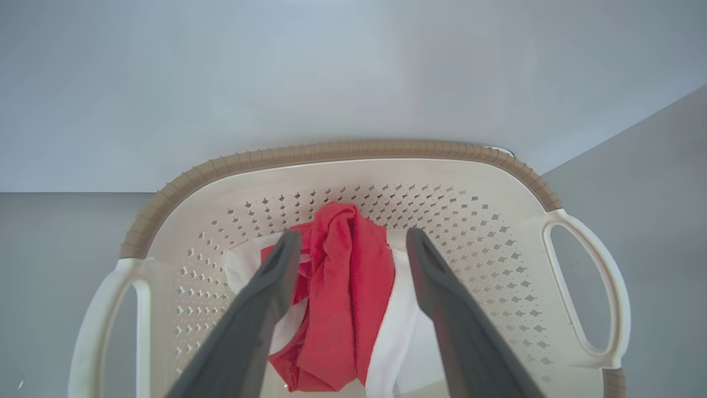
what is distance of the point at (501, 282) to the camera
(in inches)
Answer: Maybe 8 inches.
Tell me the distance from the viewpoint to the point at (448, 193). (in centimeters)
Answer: 23 centimeters or so.
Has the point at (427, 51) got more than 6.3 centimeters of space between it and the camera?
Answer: Yes
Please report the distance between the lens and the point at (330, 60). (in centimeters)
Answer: It's roughly 12 centimeters from the lens.
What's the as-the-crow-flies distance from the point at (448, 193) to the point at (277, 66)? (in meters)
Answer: Around 0.17 meters.
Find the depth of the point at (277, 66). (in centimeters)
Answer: It's 13 centimeters away.
